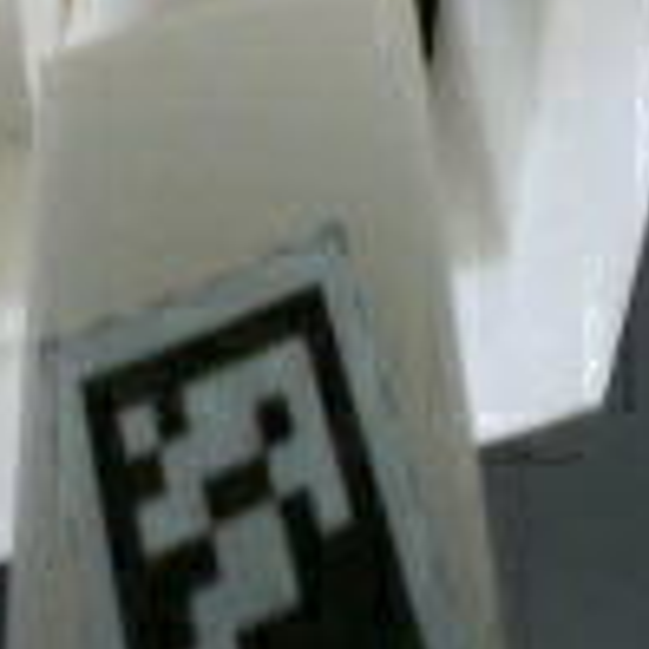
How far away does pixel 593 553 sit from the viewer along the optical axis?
0.220 meters

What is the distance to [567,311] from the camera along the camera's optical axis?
14.8cm

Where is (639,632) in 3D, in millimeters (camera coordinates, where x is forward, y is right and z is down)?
(235, 67, 37)

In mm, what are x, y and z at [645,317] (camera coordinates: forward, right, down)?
(198, 57, -1)

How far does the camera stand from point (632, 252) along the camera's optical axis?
147 millimetres

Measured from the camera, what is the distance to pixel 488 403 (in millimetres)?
150

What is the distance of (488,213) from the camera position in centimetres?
14.2

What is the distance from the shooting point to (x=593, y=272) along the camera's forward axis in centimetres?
14.6

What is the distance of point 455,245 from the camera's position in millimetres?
143

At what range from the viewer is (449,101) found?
150 millimetres

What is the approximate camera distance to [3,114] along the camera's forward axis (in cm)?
13.3
